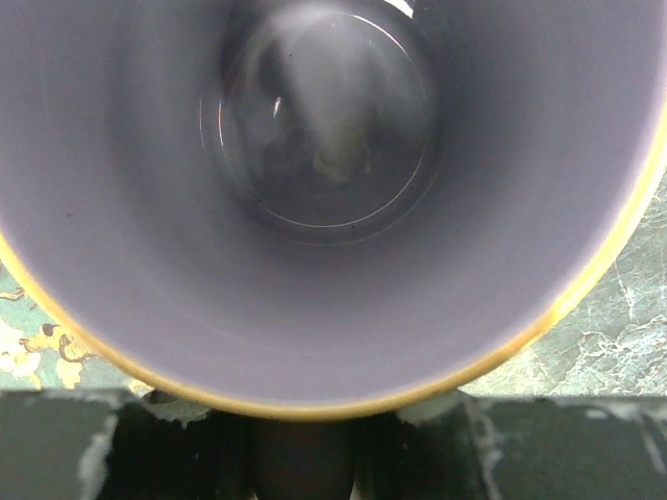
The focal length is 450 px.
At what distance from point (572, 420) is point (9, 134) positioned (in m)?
0.075

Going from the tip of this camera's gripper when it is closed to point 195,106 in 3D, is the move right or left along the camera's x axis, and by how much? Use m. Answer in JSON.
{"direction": "left", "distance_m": 0.032}

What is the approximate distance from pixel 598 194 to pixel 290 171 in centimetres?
11.0

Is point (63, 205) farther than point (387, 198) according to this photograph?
No

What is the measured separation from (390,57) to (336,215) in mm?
55

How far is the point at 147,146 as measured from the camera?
3.77 inches

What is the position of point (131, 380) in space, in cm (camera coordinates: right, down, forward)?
(-8.6, 5.6, 18.7)

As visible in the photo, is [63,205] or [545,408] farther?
[63,205]

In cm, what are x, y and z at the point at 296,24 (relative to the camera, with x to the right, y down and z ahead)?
(-1.3, -7.5, 14.9)

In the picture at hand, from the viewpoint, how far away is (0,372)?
187 millimetres

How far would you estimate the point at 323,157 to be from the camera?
6.07 inches

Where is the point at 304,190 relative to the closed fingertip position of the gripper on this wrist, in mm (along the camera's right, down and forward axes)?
(-1, -40, 6)

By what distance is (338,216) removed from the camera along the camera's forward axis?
0.510ft

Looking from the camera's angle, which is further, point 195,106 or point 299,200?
point 299,200

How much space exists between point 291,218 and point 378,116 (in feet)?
0.148

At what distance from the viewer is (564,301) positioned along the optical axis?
5.5 centimetres

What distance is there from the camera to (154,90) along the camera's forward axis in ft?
0.340

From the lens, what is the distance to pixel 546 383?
0.600 feet

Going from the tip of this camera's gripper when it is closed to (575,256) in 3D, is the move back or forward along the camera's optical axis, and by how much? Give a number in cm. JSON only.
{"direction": "back", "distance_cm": 9.3}

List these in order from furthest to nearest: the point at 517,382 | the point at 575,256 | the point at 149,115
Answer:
the point at 517,382 > the point at 149,115 > the point at 575,256

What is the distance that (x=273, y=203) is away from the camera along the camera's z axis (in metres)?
0.155

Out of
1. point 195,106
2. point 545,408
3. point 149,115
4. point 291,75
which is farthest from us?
point 291,75

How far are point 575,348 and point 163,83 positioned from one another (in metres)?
0.173

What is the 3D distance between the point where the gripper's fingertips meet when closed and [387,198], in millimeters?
46

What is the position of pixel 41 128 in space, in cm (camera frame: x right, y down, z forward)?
(-4.5, -1.9, 6.7)

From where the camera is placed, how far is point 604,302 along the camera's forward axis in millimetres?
176
